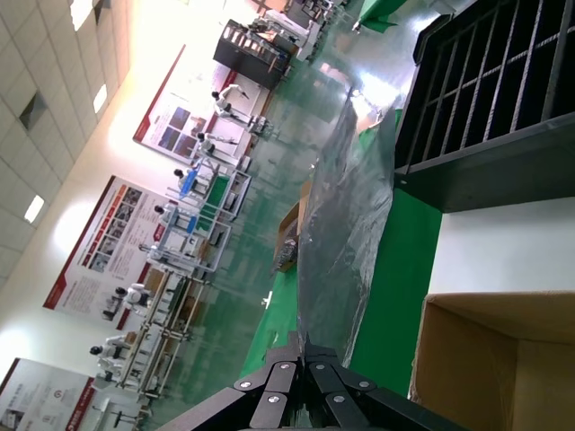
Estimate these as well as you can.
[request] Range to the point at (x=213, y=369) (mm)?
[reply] 4387 millimetres.
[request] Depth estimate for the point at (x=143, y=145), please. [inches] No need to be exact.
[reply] 279 inches.
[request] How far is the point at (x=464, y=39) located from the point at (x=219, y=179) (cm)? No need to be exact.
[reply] 630 centimetres.
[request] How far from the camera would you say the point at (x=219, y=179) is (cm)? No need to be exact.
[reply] 671 centimetres.
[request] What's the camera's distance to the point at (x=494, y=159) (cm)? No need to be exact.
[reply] 44 centimetres.
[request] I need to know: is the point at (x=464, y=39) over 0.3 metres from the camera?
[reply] Yes.
